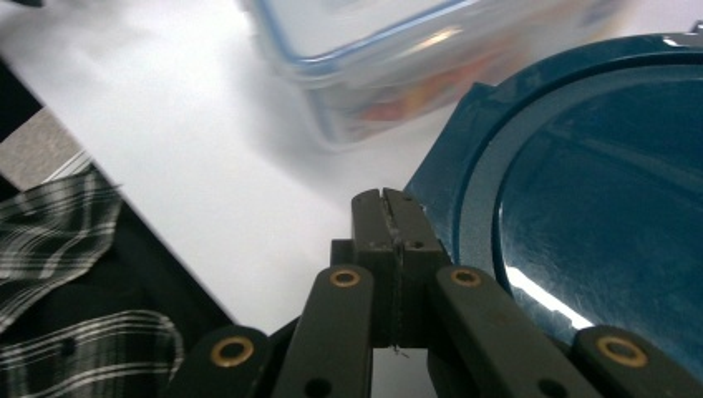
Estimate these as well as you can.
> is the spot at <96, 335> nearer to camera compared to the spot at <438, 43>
no
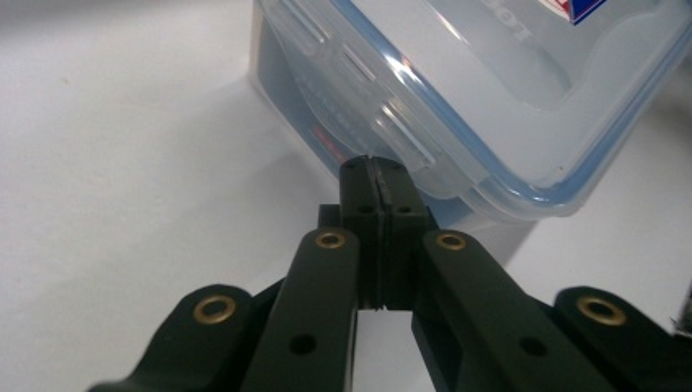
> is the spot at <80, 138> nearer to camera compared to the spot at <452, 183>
no
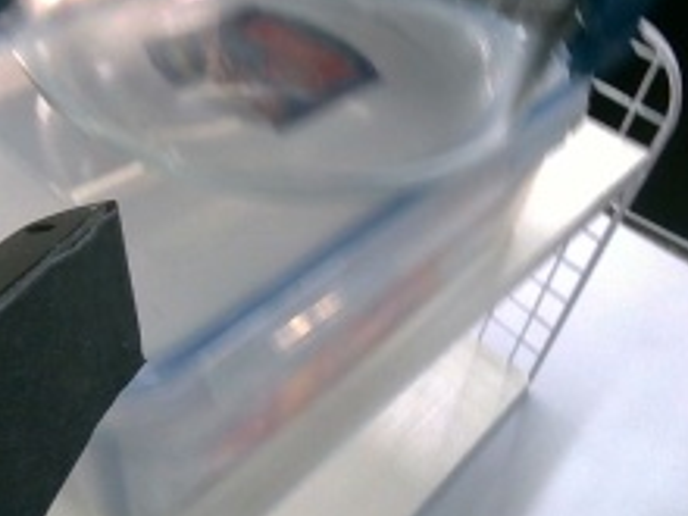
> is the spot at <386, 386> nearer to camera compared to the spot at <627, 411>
yes
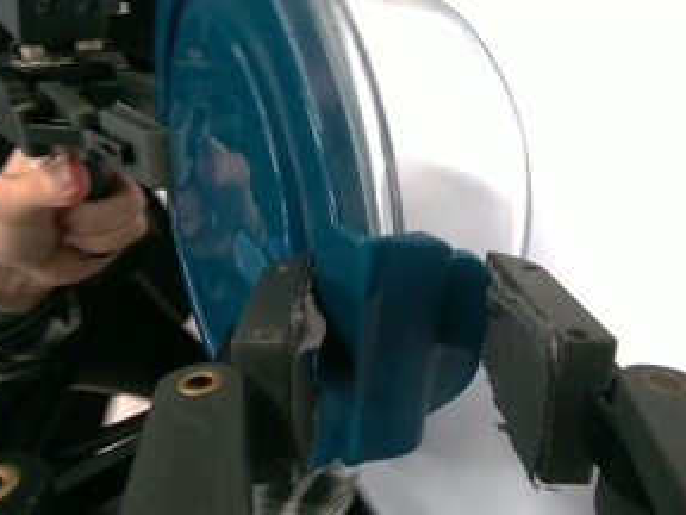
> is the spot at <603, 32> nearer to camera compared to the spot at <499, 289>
no
